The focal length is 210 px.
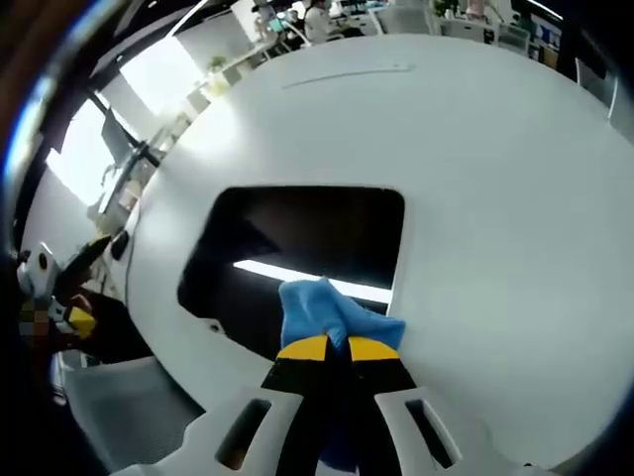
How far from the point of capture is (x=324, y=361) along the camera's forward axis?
3.19 inches

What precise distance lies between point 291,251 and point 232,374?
0.124m

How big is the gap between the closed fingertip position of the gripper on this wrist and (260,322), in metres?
0.071

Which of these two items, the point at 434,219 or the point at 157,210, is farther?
the point at 157,210

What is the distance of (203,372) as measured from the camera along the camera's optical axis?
150 mm

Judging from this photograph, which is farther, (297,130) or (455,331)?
(297,130)

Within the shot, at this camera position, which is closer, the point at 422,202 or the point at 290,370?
the point at 290,370

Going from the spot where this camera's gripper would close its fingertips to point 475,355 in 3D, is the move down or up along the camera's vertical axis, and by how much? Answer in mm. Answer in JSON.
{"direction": "down", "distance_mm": 19}

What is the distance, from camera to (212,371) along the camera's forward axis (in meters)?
0.148

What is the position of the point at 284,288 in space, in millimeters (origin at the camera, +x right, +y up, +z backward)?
(-29, -29, -132)

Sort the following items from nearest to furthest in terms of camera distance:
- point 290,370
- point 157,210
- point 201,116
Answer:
point 290,370 < point 157,210 < point 201,116

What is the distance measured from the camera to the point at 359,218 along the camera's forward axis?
0.164 metres

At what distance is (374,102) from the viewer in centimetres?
24.5

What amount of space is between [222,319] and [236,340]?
2.6 cm

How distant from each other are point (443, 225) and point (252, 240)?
16.8cm

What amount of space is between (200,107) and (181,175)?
4.508 meters

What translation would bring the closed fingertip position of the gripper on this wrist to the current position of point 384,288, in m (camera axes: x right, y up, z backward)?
(0.026, 0.025, -0.007)

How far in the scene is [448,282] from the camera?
0.127m

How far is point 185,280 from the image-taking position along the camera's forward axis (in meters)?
0.200

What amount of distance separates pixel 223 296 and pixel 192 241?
11.2 cm

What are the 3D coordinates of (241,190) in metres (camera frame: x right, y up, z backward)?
(-0.106, 0.063, -0.232)

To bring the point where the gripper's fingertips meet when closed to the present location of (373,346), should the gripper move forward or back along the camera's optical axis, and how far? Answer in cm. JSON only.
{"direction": "back", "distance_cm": 3.3}

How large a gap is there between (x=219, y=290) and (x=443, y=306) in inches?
7.51

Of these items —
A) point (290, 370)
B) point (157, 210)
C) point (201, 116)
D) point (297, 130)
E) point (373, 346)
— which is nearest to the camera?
point (290, 370)

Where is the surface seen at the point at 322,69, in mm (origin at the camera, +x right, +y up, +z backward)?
(-16, 428, -386)

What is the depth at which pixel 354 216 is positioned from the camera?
0.166m

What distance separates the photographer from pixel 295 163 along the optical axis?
228 millimetres
